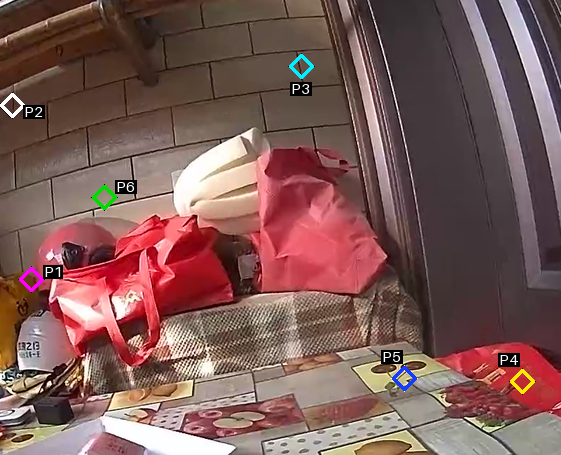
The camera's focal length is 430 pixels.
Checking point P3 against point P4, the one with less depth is point P4.
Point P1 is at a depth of 1.14 metres.
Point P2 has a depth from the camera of 1.28 metres.
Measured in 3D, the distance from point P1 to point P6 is 0.33 metres.
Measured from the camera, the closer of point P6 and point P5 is point P5.
